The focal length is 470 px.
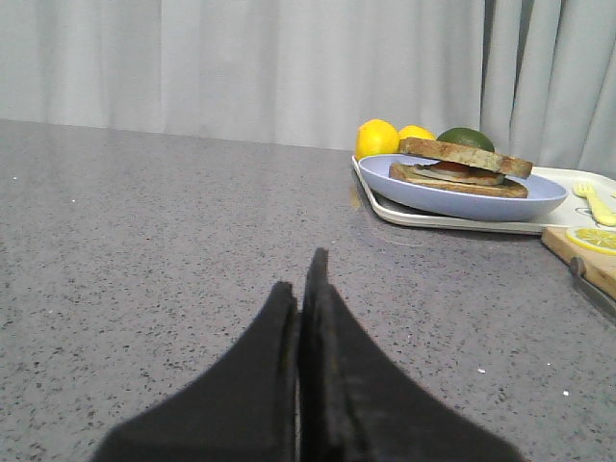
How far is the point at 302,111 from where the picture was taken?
0.77 m

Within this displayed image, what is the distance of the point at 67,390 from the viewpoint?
22.7cm

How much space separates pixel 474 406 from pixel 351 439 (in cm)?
20.8

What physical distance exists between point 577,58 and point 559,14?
76 mm

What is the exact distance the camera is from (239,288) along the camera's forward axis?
1.080 feet

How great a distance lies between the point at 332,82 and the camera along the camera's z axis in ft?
2.46

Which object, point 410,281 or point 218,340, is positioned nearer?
point 218,340

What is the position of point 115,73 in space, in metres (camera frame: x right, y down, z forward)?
(-0.302, -0.212, 0.741)

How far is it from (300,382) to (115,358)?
0.18 m

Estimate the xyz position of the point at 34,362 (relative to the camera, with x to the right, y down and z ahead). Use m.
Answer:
(-0.140, 0.078, 0.243)

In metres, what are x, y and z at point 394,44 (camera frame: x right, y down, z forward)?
(0.131, -0.254, 0.730)

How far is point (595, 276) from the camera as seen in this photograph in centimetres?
37.8

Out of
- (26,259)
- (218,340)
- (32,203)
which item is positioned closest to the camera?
(218,340)

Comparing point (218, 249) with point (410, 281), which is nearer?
point (410, 281)

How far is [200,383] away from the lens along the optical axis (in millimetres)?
73

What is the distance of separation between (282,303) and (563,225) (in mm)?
494

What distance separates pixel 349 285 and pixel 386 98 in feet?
1.59

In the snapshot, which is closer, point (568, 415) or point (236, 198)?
point (568, 415)

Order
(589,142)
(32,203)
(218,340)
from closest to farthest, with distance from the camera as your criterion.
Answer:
(218,340) → (32,203) → (589,142)

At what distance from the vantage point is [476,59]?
736 millimetres

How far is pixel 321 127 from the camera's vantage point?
777 millimetres

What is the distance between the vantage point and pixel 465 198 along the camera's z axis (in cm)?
43.8

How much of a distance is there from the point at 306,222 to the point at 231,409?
1.288 feet
